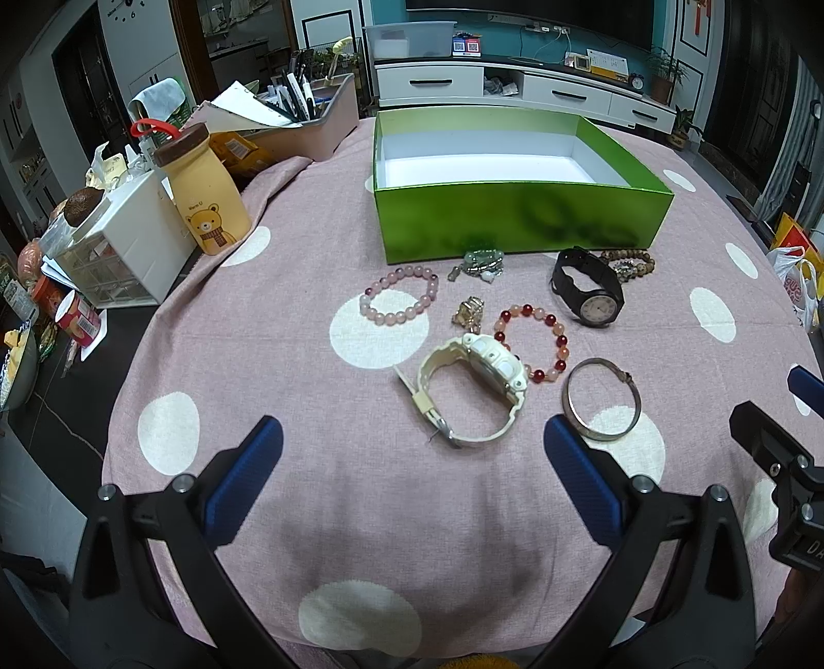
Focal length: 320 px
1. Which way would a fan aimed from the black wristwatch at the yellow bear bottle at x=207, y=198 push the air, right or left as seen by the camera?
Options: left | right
left
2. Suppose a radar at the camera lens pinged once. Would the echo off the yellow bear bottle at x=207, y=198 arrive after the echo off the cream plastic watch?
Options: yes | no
yes
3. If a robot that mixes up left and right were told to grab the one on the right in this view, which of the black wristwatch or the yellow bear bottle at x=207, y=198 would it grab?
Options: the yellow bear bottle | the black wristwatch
the yellow bear bottle
